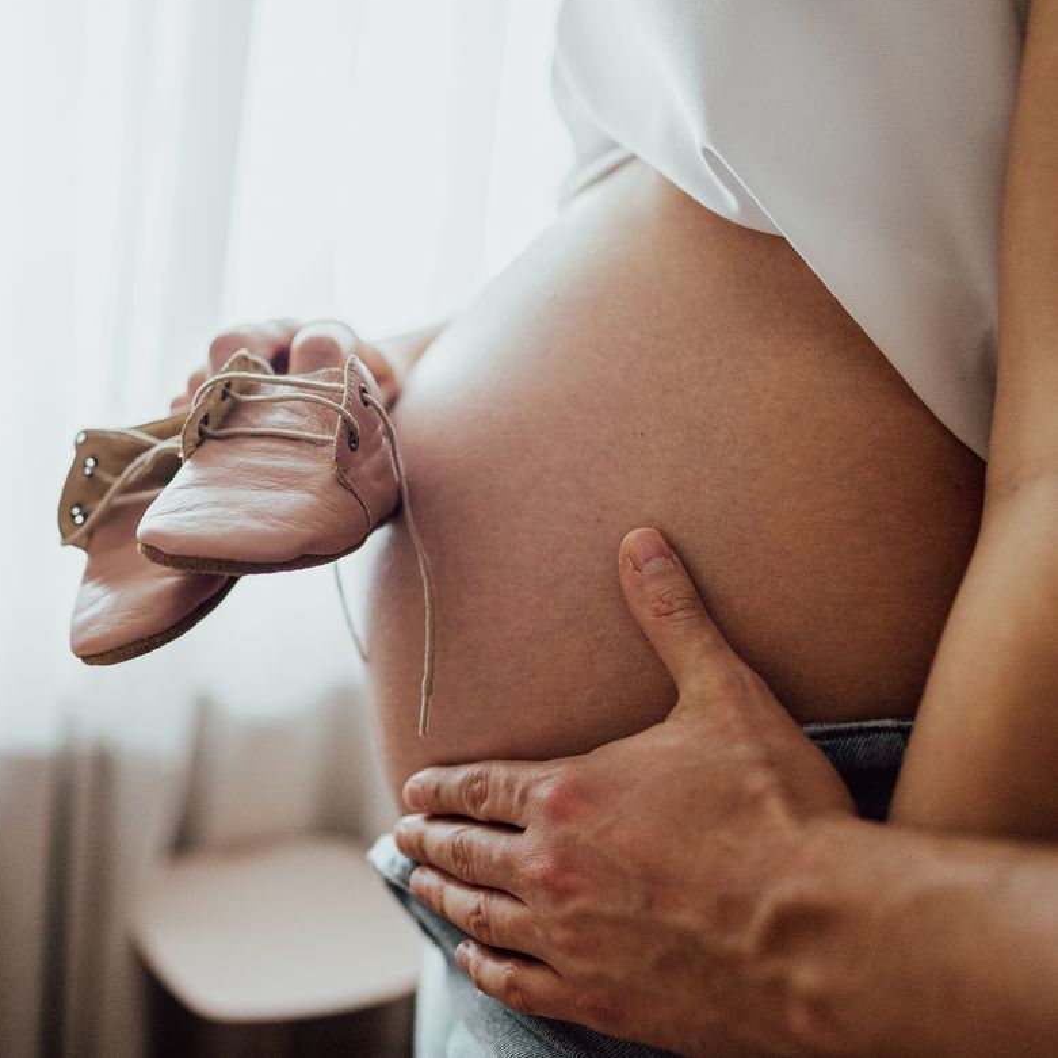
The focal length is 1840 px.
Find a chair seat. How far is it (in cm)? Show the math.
Position in the image: (277, 932)
Opposite edges: (133, 921), (420, 943)
Apparent span = √((420 - 133)² + (943 - 921)²) = 288 px
Actual span ≈ 38.0 cm
Depth = focal length · actual span / apparent span = 1840 · 38.0 / 288 = 242.8 cm
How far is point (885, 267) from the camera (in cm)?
134.0
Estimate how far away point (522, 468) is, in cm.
147.1
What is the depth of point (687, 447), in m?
1.404
